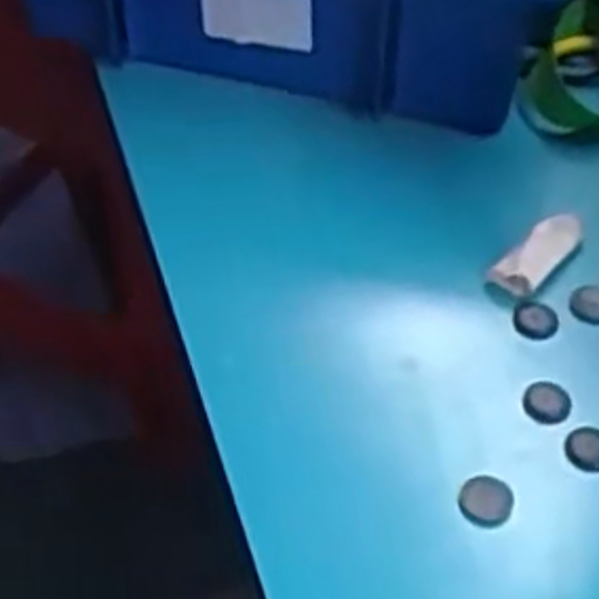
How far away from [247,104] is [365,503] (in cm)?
25.3

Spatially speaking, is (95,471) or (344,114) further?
(95,471)

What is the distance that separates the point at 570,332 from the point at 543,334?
0.043 ft

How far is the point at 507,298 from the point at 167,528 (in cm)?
98.7

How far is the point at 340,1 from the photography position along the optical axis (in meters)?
0.610

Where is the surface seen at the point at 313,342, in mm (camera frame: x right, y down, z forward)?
(6, 20, 564)

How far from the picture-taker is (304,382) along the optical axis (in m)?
0.542

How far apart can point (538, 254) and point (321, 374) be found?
4.87 inches

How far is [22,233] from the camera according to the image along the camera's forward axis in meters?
1.457

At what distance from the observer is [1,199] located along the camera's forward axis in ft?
4.895

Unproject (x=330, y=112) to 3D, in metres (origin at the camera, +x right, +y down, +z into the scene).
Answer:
(0.016, -0.099, 0.655)

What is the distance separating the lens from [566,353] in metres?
0.558

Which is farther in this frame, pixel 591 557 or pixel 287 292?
pixel 287 292

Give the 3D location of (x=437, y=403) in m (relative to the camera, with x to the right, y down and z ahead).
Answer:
(0.060, 0.045, 0.537)

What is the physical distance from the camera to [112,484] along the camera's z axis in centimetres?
147.0

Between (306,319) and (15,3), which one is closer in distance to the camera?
(306,319)

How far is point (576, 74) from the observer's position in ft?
2.294

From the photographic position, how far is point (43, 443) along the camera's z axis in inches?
57.37

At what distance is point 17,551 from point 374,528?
113.8 centimetres

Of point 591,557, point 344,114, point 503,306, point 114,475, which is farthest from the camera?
point 114,475

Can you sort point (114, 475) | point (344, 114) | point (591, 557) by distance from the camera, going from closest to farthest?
point (591, 557) < point (344, 114) < point (114, 475)

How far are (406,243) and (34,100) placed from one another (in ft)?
3.182

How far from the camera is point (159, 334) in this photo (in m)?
1.380
